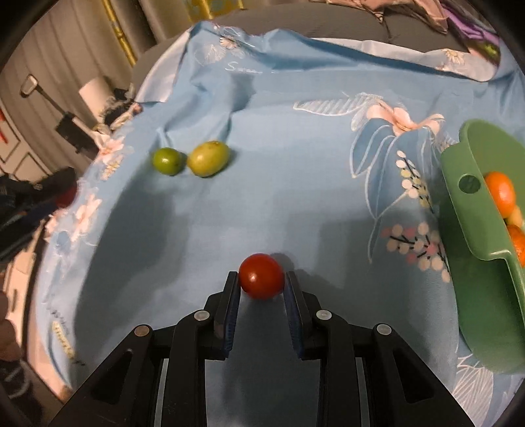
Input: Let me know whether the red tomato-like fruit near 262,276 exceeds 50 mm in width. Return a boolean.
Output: false
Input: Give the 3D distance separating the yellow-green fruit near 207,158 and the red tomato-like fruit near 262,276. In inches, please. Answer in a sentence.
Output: The straight-line distance between the yellow-green fruit near 207,158 and the red tomato-like fruit near 262,276 is 5.3 in.
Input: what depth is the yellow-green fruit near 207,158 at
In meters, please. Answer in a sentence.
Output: Along the camera's viewing axis, the yellow-green fruit near 207,158 is 0.189 m out.
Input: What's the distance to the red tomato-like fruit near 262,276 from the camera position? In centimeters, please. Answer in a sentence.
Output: From the viewpoint of this photo, the red tomato-like fruit near 262,276 is 11.1 cm away.
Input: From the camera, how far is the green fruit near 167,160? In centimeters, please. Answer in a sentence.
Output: The green fruit near 167,160 has a depth from the camera of 21.2 cm.
